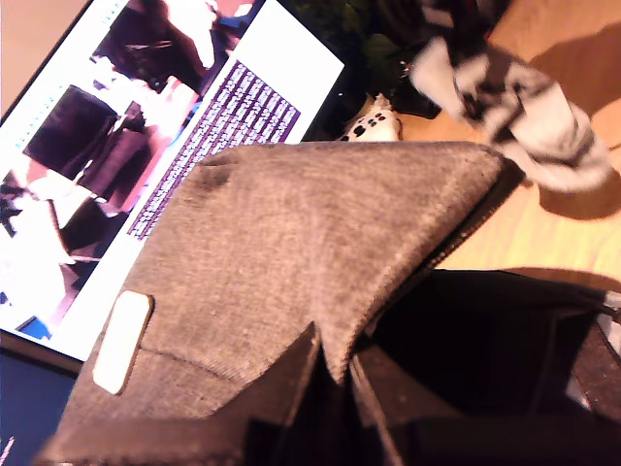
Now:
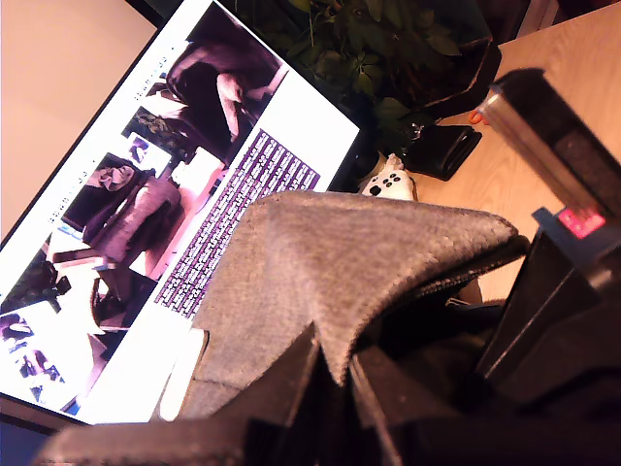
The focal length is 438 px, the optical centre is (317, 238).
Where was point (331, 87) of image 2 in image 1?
[314, 20]
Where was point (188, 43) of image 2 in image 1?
out of view
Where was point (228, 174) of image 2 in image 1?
[202, 106]
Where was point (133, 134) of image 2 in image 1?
[103, 59]
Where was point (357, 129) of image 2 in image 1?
[342, 65]
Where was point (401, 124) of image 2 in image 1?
[389, 63]
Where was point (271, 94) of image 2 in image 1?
[248, 23]
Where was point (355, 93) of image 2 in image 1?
[344, 31]
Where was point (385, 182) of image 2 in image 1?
[370, 121]
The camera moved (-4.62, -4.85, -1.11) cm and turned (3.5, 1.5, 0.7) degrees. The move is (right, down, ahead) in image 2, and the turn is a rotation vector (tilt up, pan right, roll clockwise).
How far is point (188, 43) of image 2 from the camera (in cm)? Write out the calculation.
In image 1: out of view, so can't triangulate
Estimated depth ~ 55.6 cm
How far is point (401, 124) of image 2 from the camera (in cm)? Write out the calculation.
In image 1: (389, 63)
Lens distortion: small
With the camera's turn undone = (389, 63) rotated by (-3.5, -1.5, -0.7) degrees = (374, 93)
Parallax in y = 93 - 124 = -31 px
Pixels from centre = 93 - 238 = -145 px
Depth = (focal length * move down - pixels from centre * move ahead) / parallax = (438 * (-4.85) - (-145) * (-1.11)) / (-31) = (-2124.3 - 160.95) / (-31) = -2285.25 / (-31) = 73.7 cm
